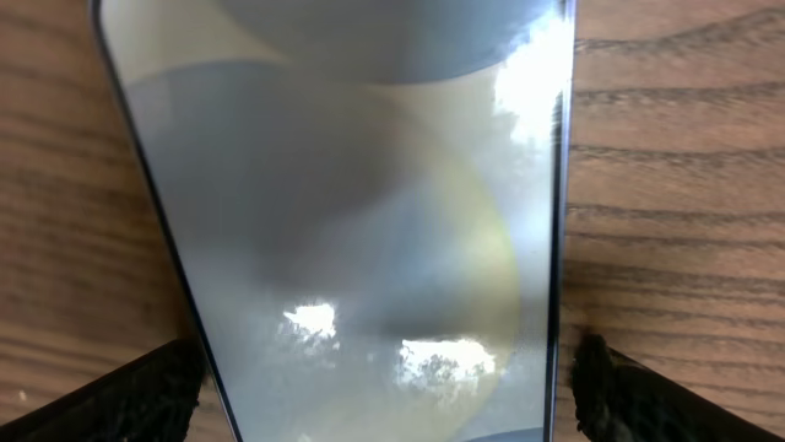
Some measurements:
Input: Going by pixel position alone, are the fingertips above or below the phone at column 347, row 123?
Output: below
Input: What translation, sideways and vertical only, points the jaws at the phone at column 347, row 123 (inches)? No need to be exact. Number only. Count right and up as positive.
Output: 0, 2
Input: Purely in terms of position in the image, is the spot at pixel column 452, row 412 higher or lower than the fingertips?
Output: lower
